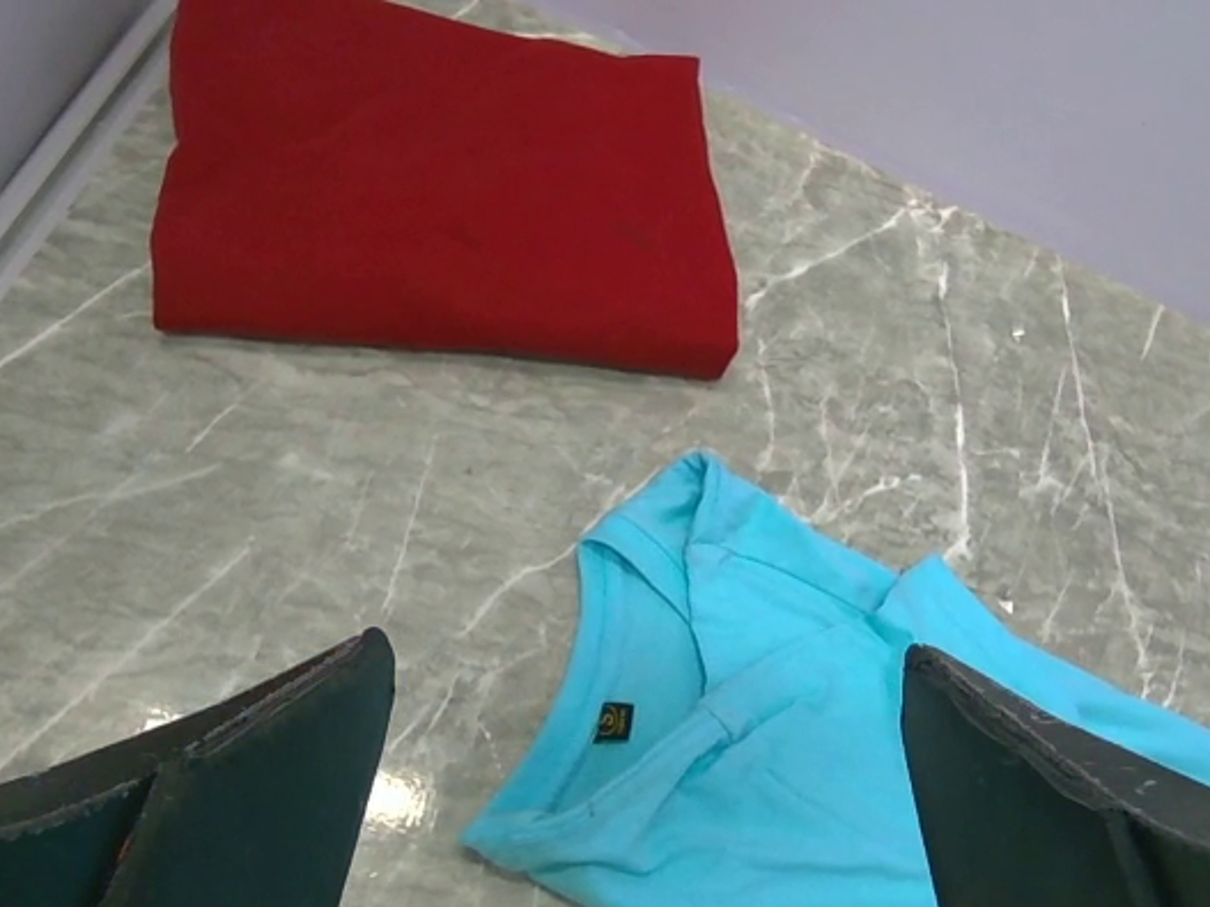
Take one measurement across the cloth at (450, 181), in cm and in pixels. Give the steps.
Real size ≈ 26.5 cm
Edge pixels: (170, 157), (719, 205)
Size in pixels = sqrt((719 - 170)^2 + (205 - 157)^2) = 551 px
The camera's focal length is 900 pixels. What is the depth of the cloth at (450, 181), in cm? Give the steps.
Distance = focal length * real size / size in pixels = 900 * 26.5 / 551 = 43.3 cm
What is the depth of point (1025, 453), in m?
0.545
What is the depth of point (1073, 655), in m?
0.496
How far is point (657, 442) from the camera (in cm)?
45.9
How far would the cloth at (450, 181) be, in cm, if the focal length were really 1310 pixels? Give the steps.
Distance = focal length * real size / size in pixels = 1310 * 26.5 / 551 = 63.0 cm
